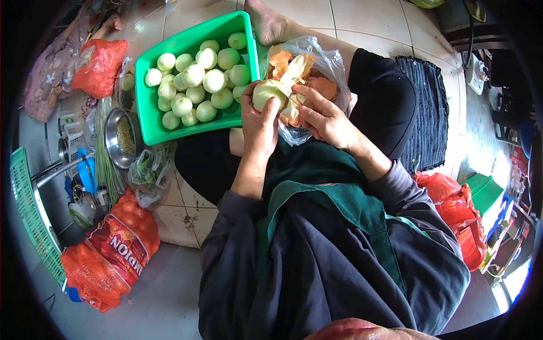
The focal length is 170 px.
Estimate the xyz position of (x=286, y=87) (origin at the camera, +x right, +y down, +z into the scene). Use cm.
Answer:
(1.5, -14.1, 25.6)

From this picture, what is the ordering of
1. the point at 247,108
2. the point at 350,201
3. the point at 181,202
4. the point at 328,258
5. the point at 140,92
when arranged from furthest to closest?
1. the point at 181,202
2. the point at 140,92
3. the point at 247,108
4. the point at 350,201
5. the point at 328,258

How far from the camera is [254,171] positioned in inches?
12.30

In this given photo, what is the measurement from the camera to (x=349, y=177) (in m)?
0.361

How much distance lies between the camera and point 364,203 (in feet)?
0.815

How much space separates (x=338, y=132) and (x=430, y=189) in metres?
0.481

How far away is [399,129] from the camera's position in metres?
0.294

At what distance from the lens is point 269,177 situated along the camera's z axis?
0.429 m

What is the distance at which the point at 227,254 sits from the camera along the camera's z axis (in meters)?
0.238

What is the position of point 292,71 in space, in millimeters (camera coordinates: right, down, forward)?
(26, -173, 254)

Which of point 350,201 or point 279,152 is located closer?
point 350,201

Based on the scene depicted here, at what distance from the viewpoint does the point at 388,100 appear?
275 mm

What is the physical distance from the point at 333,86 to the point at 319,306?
1.314 feet

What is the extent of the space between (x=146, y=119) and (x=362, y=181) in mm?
618

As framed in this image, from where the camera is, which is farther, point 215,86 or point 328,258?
point 215,86

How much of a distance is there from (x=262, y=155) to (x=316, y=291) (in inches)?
9.10

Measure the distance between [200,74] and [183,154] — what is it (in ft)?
0.718

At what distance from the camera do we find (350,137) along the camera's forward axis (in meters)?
0.248

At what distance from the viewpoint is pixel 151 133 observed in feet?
1.368

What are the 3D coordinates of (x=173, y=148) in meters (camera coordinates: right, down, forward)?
(-0.352, -0.090, 0.513)

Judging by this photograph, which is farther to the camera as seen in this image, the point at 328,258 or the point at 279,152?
the point at 279,152

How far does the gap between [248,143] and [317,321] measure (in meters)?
0.269

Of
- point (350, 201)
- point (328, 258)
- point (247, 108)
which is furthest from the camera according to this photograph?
point (247, 108)
